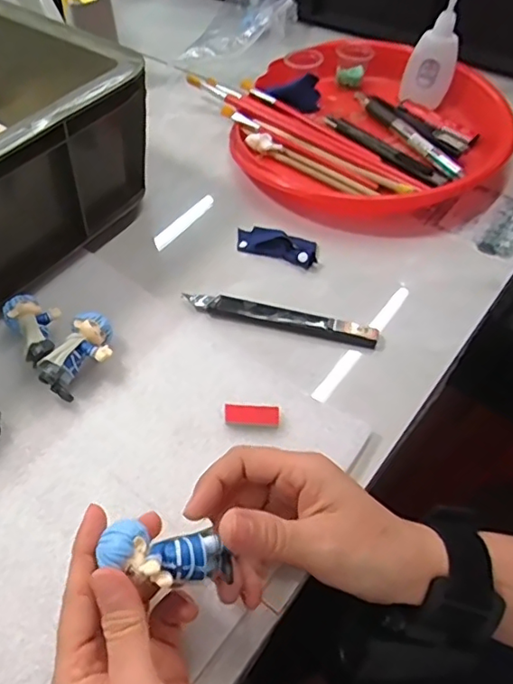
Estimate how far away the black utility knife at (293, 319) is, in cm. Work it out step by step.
Edges: (183, 297), (379, 339)
Actual span parallel to the image plane ≈ 14.5 cm
Apparent span = √((379 - 183)² + (339 - 297)²) = 200 px
Focal length ≈ 560 px
Depth = focal length × actual span / apparent span = 560 × 14.5 / 200 = 40.6 cm
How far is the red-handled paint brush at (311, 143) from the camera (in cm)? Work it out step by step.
Edges: (185, 75), (418, 192)
Actual span parallel to the image plane ≈ 24.5 cm
Apparent span = √((418 - 185)² + (192 - 75)²) = 261 px
Depth = focal length × actual span / apparent span = 560 × 24.5 / 261 = 52.6 cm
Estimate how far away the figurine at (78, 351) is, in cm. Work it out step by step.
Edges: (108, 320), (50, 388)
Actual span parallel to the image plane ≈ 6.1 cm
Apparent span = √((108 - 50)² + (388 - 320)²) = 89 px
Depth = focal length × actual span / apparent span = 560 × 6.1 / 89 = 38.4 cm
